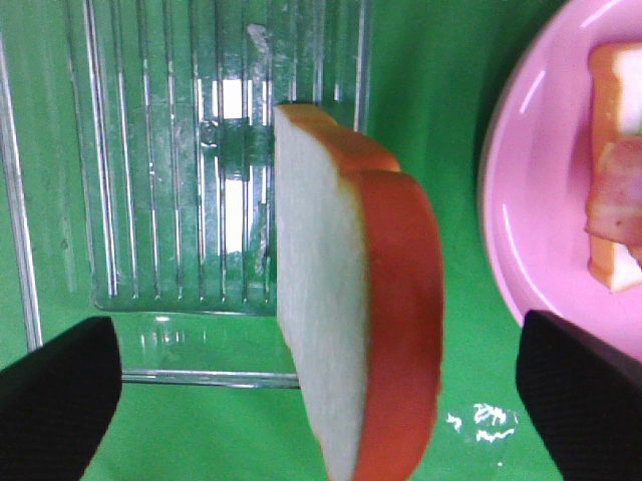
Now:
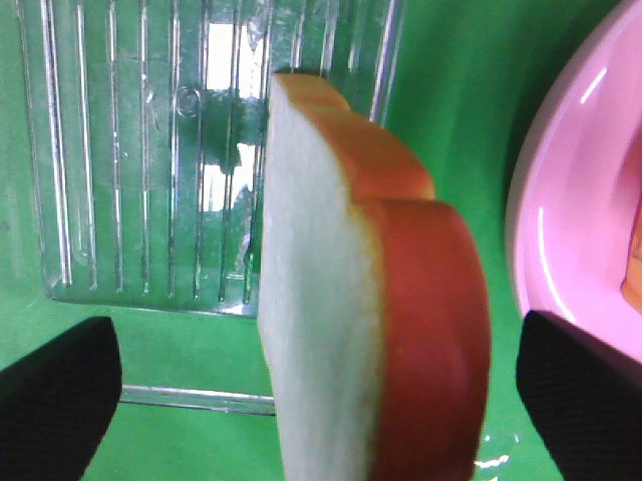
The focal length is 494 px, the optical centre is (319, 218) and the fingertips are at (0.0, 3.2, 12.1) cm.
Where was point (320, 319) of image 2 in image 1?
[326, 272]
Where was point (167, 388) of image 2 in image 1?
[205, 371]
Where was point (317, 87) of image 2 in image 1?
[312, 112]
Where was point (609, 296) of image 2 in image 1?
[578, 274]
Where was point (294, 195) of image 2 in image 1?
[300, 194]
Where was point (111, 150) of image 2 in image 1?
[148, 178]
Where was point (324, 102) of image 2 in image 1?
[318, 121]
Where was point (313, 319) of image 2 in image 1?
[321, 277]
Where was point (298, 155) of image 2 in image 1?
[301, 161]
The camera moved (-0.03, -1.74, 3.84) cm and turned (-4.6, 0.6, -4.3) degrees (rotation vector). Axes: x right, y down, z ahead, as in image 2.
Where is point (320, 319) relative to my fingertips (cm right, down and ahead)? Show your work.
Same point in image 1: (326, 272)
Lens distortion: small
Corrected for the turn = (326, 272) rotated by (4.6, -0.6, 4.3) degrees = (318, 232)
Parallax in y = 232 - 319 = -87 px
Pixels from centre = 232 - 218 = 14 px
Depth = (focal length × move down - pixels from centre × move ahead) / parallax = (494 × (-1.74) - 14 × 3.84) / (-87) = (-859.56 - 53.76) / (-87) = -913.32 / (-87) = 10.5 cm
Right of the camera = (x - centre x) × depth / focal length = (320 - 319) × 10.5 / 494 = 0.0 cm
Down from the camera = (y - centre y) × depth / focal length = (319 - 218) × 10.5 / 494 = 2.1 cm
Offset = (right, down, depth) - fingertips = (0.0, 2.1, 10.5) - (0.0, 3.2, 12.1) = (0.0, -1.1, -1.6) cm
Between the fingers? maybe
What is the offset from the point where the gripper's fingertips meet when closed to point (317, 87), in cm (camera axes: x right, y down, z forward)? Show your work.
Same point in image 1: (312, 112)
Lens distortion: small
Corrected for the turn = (312, 112) rotated by (4.6, -0.6, 4.3) degrees = (316, 69)
Parallax in y = 69 - 87 = -18 px
Pixels from centre = 69 - 218 = -149 px
Depth = (focal length × move down - pixels from centre × move ahead) / parallax = (494 × (-1.74) - (-149) × 3.84) / (-18) = (-859.56 - (-572.16)) / (-18) = -287.4 / (-18) = 16.0 cm
Right of the camera = (x - centre x) × depth / focal length = (317 - 319) × 16.0 / 494 = -0.1 cm
Down from the camera = (y - centre y) × depth / focal length = (87 - 218) × 16.0 / 494 = -4.2 cm
Offset = (right, down, depth) - fingertips = (-0.1, -4.2, 16.0) - (0.0, 3.2, 12.1) = (-0.1, -7.4, 3.9) cm
Between the fingers? no
